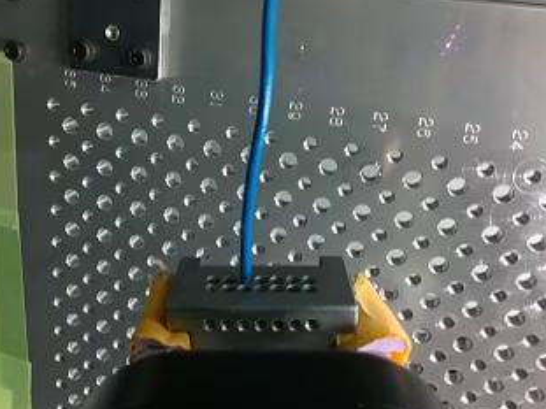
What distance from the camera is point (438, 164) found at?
0.249 metres

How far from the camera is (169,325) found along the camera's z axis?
0.115 metres

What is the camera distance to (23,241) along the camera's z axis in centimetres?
31.1

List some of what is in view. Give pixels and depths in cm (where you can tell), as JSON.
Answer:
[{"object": "blue cable", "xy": [255, 186]}, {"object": "dark bolted plate", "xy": [111, 28], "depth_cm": 25.8}, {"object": "perforated table", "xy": [448, 258], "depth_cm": 26.0}]

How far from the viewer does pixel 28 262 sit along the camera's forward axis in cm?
31.4

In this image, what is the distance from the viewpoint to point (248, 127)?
262 mm

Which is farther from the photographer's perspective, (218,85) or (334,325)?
(218,85)

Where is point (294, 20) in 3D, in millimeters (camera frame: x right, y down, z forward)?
(9, -84, 244)

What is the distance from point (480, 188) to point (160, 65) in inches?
6.39

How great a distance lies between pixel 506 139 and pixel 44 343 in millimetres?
289

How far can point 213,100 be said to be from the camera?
0.262 metres

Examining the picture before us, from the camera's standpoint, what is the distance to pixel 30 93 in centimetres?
28.2

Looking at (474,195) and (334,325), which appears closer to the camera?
(334,325)

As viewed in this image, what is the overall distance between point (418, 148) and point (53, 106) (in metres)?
0.191

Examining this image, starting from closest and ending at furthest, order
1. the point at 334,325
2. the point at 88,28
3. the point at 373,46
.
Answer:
the point at 334,325 → the point at 373,46 → the point at 88,28

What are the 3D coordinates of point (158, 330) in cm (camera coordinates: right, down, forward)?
(-2.5, 2.7, 11.3)

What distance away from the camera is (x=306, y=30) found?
244 mm

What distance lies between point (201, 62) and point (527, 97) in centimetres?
14.8
